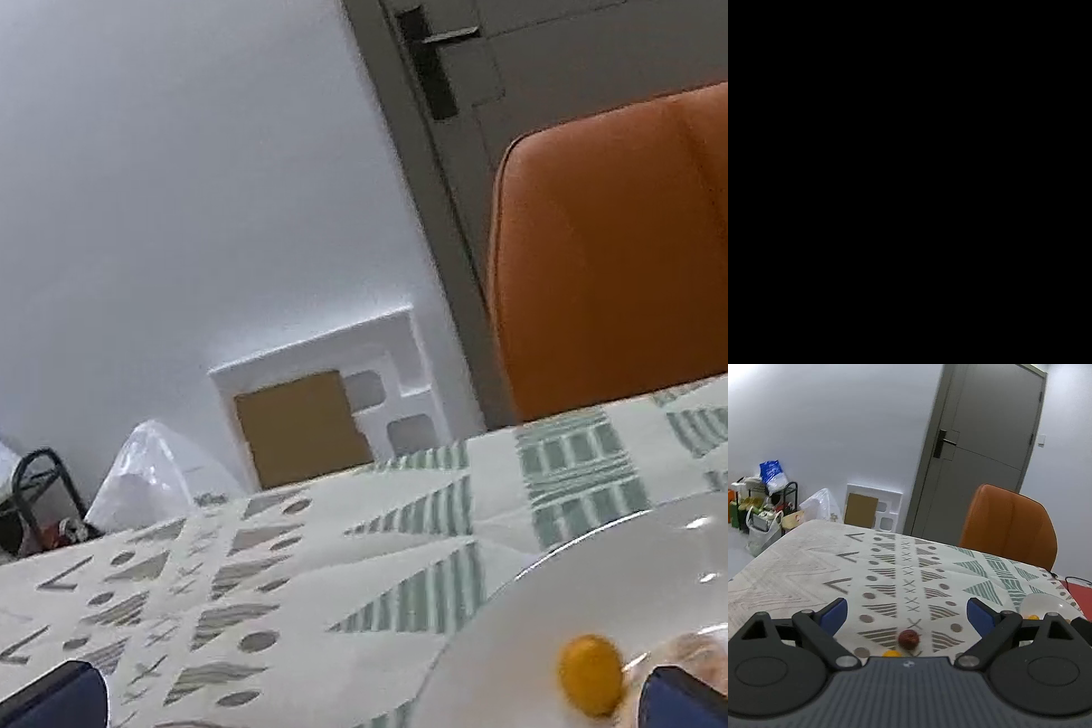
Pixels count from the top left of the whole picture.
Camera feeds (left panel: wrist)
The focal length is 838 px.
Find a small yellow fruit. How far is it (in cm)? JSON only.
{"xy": [588, 676], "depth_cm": 26.2}
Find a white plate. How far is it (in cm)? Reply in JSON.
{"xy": [570, 594], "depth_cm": 29.3}
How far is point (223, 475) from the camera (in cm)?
177.8
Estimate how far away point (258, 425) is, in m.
1.788
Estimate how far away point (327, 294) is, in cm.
171.1
